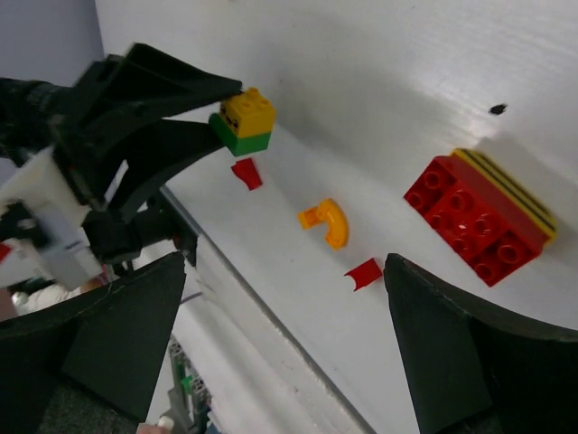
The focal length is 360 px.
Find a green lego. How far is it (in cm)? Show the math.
Pixel: (239, 146)
Edge pixels: (213, 130), (265, 148)
Span in the image = sqrt((265 - 213)**2 + (148 - 130)**2) = 55 px
True span ~ 4.4 cm
Distance from the camera = focal length * true span / span in the image = 360 * 4.4 / 55 = 28.8 cm
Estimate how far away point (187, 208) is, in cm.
57.3
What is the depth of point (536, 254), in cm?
15.4
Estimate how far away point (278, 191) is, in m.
0.355
